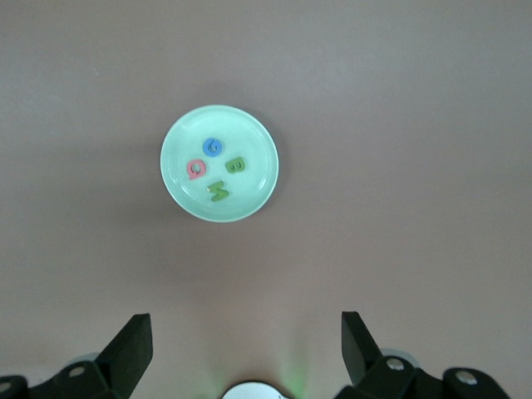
Edge to edge, the mint green plate spans 197 millimeters.
Measured from the camera, the mint green plate is 554 millimeters away.
